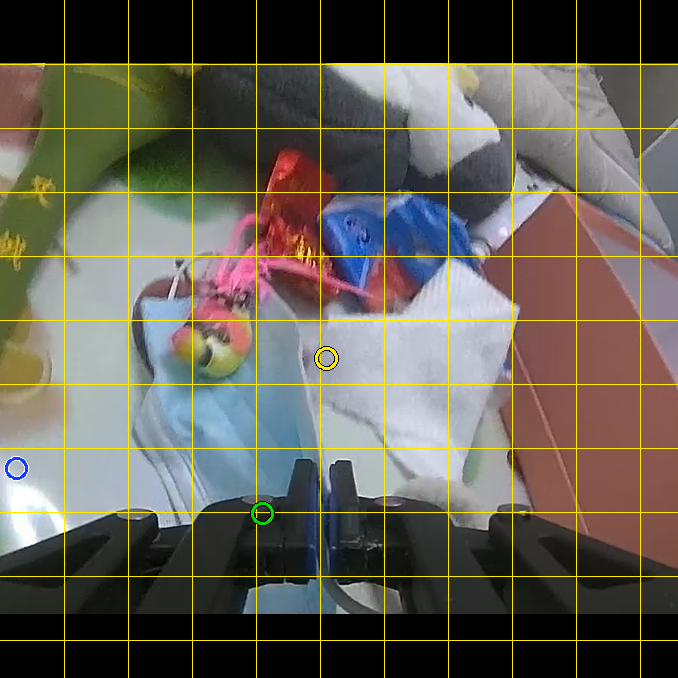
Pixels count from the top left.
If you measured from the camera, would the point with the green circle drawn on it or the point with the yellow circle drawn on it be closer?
The point with the green circle drawn on it.
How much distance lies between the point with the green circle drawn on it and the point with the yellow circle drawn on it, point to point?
Approx. 193 mm.
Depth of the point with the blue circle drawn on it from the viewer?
Approx. 186 mm.
